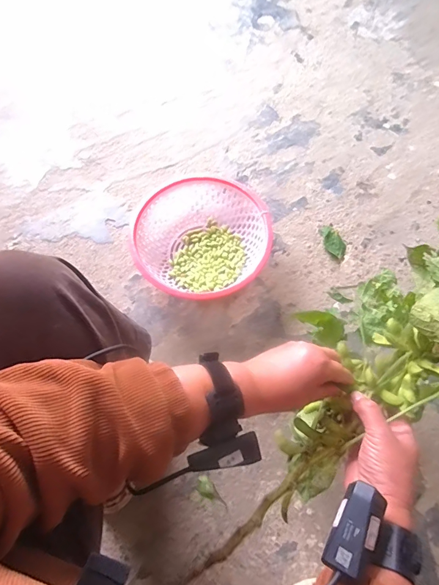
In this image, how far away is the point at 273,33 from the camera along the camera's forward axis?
3.743 feet

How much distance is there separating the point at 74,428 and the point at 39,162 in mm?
851

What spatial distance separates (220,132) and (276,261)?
397mm

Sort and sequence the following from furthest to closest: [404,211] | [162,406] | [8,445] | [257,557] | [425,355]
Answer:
[404,211] > [257,557] > [425,355] > [162,406] > [8,445]

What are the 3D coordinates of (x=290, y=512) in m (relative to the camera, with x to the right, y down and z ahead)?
(0.121, 0.374, 0.647)

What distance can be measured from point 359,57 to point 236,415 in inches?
44.96

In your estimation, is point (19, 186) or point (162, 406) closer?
point (162, 406)

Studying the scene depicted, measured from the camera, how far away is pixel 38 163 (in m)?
0.944

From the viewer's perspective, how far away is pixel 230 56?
110.0 cm

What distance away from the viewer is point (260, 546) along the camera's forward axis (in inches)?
24.87

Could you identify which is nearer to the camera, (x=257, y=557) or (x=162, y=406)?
(x=162, y=406)

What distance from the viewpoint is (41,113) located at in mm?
1026

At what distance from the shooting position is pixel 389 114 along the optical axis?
1.009 metres

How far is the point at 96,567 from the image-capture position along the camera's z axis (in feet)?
0.890

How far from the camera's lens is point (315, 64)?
1.086 metres

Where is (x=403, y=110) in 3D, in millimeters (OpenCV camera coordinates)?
(488, -485, 1014)

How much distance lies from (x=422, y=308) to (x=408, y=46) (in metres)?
1.042

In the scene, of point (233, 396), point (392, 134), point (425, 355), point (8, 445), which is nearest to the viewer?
point (8, 445)

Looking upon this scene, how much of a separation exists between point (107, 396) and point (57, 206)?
719 mm

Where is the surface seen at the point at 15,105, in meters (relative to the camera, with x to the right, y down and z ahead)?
(-0.555, -0.510, 1.039)

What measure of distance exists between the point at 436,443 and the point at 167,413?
0.594m

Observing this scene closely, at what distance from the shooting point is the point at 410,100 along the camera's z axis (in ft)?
3.366

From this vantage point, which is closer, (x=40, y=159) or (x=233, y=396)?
(x=233, y=396)
